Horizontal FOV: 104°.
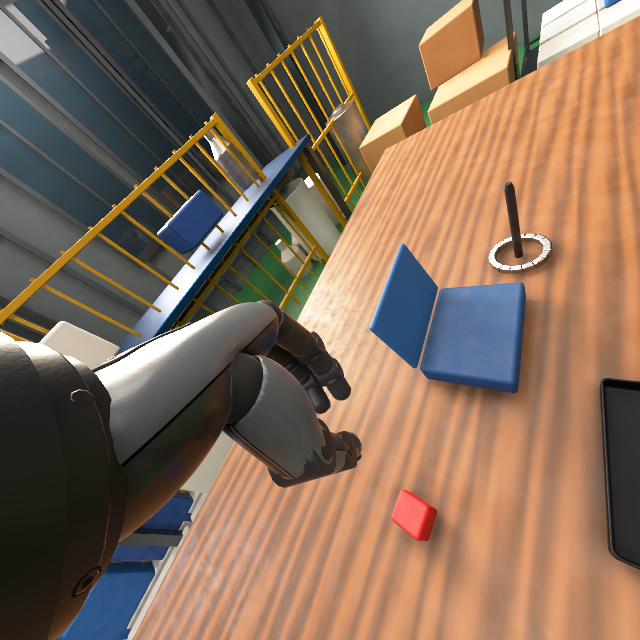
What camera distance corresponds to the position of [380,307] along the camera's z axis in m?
0.464

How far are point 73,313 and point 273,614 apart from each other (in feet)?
11.255

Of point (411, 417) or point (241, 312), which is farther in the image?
point (411, 417)

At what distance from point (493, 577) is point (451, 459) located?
145mm

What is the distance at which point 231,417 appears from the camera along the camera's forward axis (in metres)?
0.081

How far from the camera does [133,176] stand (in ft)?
9.788

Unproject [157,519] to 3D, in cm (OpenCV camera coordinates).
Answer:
(-98.9, 121.4, 151.7)

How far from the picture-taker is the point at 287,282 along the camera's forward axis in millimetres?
3188

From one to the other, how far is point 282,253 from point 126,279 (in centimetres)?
191.7

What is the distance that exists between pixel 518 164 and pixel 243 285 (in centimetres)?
380.7

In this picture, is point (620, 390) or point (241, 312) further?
point (620, 390)

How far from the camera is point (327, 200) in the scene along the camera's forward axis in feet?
8.695

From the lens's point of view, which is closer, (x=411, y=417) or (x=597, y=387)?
(x=597, y=387)

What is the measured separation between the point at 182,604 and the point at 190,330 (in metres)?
0.877

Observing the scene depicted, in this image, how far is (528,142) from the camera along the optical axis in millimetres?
781

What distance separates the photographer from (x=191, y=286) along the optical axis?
1.553 meters

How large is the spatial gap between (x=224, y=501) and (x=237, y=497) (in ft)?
0.168

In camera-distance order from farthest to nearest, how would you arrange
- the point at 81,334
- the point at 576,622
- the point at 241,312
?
the point at 81,334, the point at 576,622, the point at 241,312

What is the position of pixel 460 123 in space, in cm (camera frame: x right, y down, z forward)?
(62.2, -87.0, 110.4)

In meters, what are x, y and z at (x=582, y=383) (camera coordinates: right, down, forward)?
(0.417, 0.101, 0.396)

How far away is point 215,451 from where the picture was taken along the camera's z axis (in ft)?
4.961

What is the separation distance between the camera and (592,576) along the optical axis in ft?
0.972

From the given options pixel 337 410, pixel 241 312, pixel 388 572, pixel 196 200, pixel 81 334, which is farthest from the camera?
pixel 196 200
